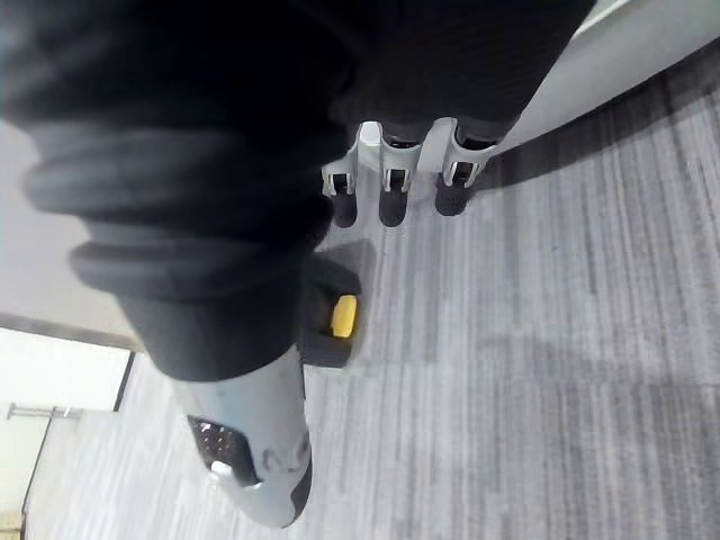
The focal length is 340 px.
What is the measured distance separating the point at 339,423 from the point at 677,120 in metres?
0.933

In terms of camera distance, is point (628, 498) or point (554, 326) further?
point (554, 326)

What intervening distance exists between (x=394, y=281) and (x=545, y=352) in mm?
420

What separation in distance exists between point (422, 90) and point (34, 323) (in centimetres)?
100.5

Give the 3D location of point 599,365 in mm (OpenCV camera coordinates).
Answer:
(381, 131, 531)

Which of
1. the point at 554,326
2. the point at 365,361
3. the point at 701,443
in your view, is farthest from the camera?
the point at 365,361

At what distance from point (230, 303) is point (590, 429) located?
0.634 meters

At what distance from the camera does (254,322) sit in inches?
2.11

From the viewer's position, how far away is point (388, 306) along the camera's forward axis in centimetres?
91.5

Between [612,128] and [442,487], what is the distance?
0.739 metres

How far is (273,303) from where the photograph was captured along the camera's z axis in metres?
0.055

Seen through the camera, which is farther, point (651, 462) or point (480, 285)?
point (480, 285)

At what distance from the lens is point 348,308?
967 mm

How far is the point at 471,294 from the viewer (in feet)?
2.419

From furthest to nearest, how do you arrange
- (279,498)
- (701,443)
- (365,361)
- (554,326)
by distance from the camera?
(365,361), (554,326), (701,443), (279,498)

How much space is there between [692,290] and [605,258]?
0.398 feet

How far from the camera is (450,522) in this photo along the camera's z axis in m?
0.620

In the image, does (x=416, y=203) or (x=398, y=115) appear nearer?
(x=398, y=115)

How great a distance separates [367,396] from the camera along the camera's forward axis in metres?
0.871

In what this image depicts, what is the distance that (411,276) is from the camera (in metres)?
0.889

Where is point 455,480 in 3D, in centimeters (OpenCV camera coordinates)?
(18.9, 37.5, 63.7)

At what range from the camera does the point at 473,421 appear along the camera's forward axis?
64.8 cm

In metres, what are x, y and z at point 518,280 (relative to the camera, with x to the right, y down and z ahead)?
(0.322, 0.000, 0.670)
